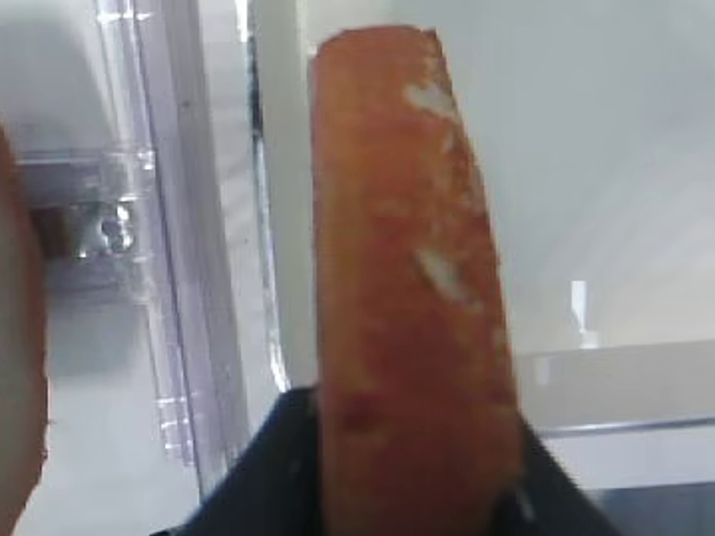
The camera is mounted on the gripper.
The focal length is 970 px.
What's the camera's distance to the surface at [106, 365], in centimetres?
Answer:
25.2 centimetres
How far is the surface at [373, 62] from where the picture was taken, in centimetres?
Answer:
10.2 centimetres
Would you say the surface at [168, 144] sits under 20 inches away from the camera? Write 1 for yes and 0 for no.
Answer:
1
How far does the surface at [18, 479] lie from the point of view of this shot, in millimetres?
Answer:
202 millimetres
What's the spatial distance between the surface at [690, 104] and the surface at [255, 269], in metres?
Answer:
0.111 metres
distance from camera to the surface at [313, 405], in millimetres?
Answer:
112 millimetres
